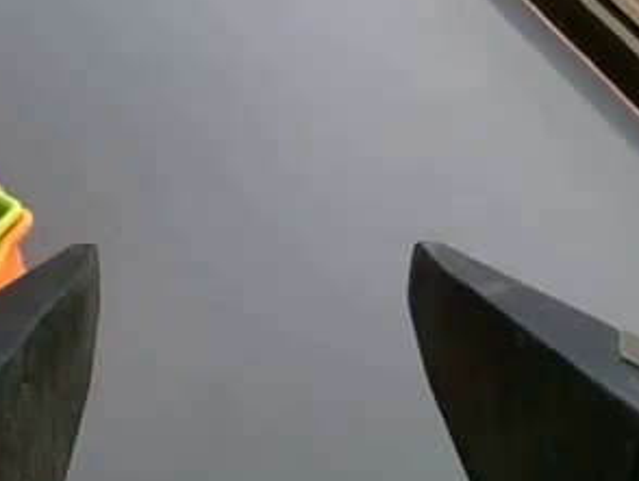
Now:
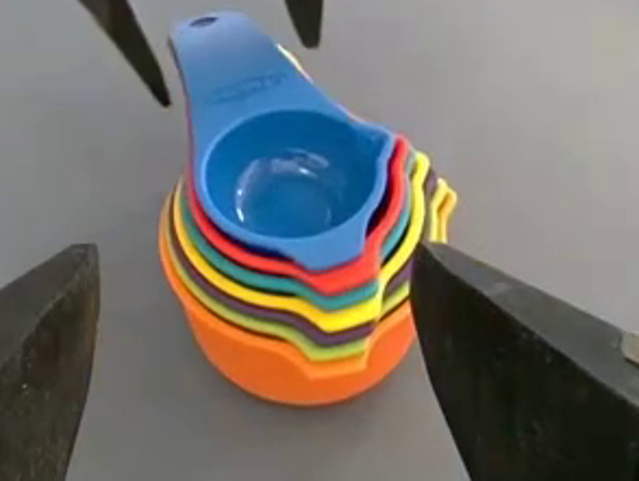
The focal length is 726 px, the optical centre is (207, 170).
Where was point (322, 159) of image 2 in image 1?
moved
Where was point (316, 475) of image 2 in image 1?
hidden
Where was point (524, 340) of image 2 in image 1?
on the gripper
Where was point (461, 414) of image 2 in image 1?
on the gripper
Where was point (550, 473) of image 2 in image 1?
on the gripper
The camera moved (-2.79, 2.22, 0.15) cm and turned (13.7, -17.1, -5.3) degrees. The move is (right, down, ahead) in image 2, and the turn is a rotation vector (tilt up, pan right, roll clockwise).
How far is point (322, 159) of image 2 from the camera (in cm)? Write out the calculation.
Same point in image 1: it moved, so can't triangulate
Estimated depth ≈ 19.7 cm
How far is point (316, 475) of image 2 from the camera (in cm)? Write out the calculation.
Same point in image 1: hidden, so can't triangulate
Estimated depth ≈ 20.3 cm
